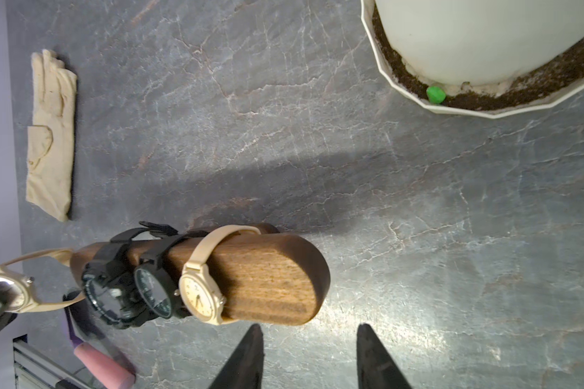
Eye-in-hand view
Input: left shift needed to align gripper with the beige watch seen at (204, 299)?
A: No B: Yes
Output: B
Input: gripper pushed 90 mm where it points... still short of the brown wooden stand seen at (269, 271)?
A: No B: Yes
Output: A
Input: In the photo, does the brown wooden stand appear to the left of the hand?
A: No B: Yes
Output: B
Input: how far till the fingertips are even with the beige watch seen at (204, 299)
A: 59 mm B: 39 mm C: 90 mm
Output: B
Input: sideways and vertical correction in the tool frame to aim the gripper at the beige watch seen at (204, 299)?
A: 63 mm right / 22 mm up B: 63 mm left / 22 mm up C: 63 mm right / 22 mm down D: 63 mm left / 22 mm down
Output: D
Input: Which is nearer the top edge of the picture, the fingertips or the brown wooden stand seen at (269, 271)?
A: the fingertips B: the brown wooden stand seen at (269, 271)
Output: B
